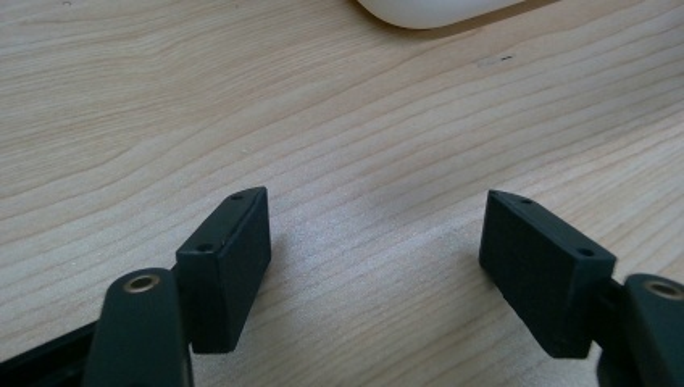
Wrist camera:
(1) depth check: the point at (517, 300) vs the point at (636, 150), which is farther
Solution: point at (636, 150)
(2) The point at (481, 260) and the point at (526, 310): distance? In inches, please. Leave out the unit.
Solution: 1.3
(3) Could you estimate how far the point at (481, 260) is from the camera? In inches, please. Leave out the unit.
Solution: 4.1
